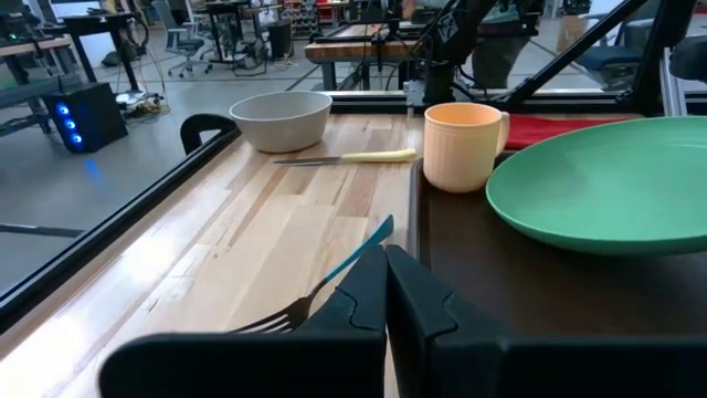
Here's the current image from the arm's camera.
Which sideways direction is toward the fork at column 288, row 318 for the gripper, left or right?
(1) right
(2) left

2

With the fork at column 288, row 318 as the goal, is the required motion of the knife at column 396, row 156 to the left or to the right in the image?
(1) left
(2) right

1

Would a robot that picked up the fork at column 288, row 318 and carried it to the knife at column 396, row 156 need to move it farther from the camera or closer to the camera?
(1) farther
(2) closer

1

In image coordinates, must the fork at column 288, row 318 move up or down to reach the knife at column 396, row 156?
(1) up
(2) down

1

